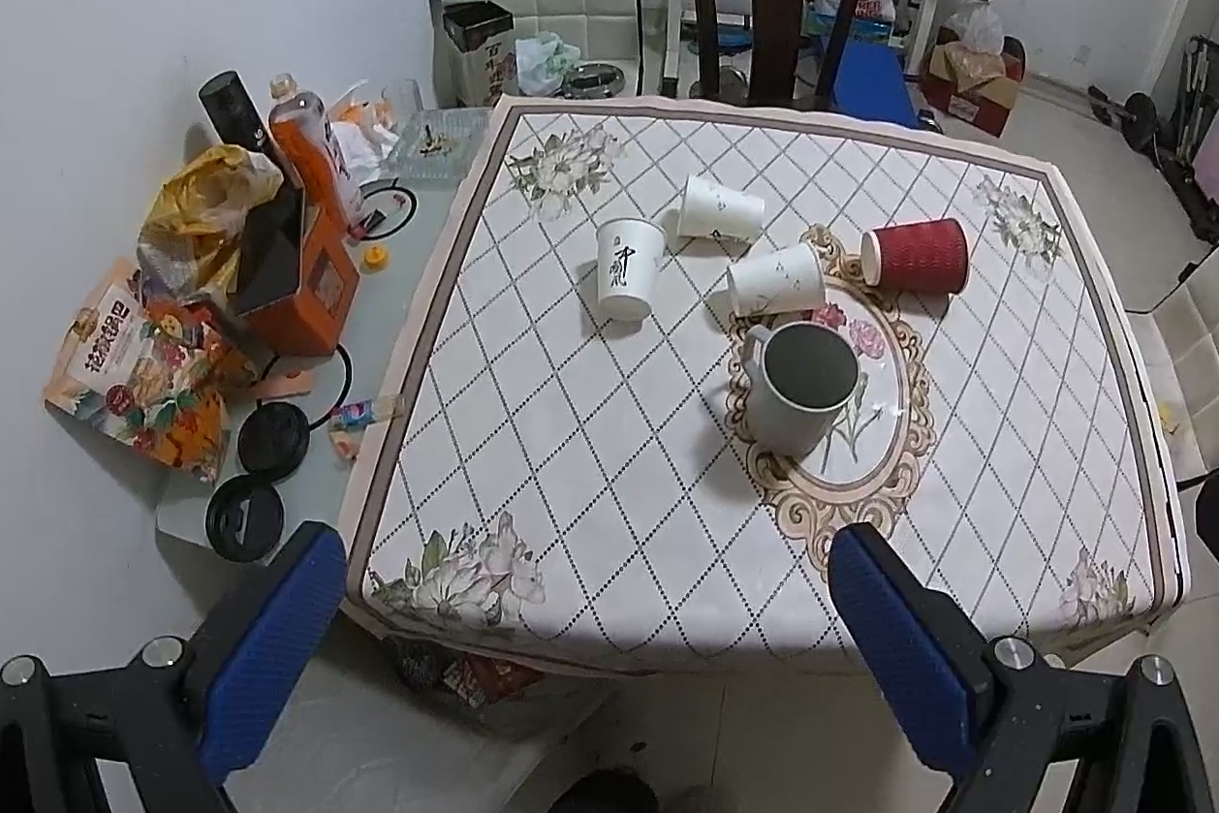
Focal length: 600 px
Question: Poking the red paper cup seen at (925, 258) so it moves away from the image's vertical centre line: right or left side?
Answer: Left

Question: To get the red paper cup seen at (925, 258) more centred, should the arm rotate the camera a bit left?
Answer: No

